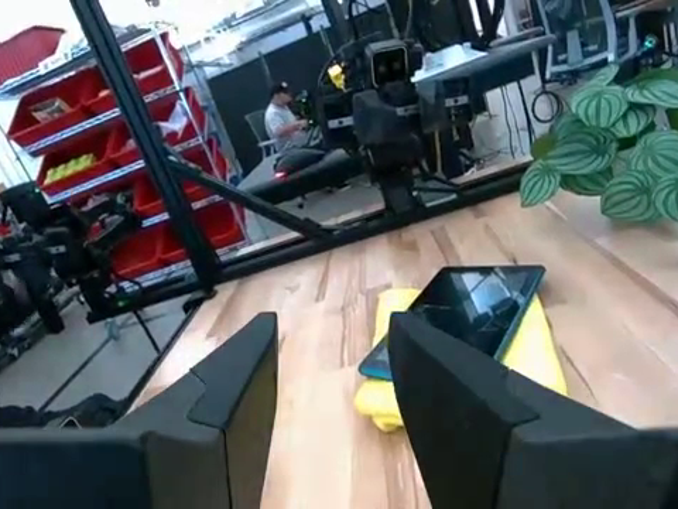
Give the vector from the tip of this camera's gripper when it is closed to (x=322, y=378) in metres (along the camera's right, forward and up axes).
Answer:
(-0.016, 0.334, -0.100)

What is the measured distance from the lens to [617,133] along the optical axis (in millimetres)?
500

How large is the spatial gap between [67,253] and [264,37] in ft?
9.585

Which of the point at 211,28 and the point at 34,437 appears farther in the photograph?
the point at 211,28

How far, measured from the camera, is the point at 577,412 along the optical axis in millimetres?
65

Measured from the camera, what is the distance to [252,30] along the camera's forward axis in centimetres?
324.7

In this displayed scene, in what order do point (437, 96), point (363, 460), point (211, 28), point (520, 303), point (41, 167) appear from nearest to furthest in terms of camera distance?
point (363, 460)
point (520, 303)
point (437, 96)
point (41, 167)
point (211, 28)

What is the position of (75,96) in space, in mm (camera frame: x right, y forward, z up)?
(-1476, 2443, 885)

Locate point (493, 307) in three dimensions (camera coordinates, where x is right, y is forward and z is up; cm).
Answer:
(13.8, 42.5, -4.8)

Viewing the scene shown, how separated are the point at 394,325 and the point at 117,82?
742 mm

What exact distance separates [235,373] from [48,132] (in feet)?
9.855

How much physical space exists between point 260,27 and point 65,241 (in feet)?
9.645

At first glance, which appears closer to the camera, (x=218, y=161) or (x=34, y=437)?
(x=34, y=437)

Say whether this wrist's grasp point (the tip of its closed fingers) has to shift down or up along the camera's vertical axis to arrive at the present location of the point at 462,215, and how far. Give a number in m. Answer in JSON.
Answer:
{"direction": "up", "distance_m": 0.078}

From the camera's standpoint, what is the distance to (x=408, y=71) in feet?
1.887

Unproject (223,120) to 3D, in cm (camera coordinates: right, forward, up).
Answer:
(-86.2, 337.5, 99.8)

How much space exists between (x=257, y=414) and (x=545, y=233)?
1.821 feet

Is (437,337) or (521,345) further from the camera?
(521,345)

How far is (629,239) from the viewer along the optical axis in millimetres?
491

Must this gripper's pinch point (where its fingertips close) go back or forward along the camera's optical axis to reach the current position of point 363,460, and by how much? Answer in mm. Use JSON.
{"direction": "forward", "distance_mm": 225}

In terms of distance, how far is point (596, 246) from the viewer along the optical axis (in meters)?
0.501

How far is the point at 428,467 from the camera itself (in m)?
0.085

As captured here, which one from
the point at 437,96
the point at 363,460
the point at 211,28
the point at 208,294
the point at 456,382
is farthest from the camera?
the point at 211,28

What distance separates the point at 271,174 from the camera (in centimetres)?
111.8

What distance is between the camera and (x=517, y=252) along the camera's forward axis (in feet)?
1.797

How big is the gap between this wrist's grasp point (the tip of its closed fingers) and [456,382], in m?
0.040

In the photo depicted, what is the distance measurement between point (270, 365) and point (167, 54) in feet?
9.298
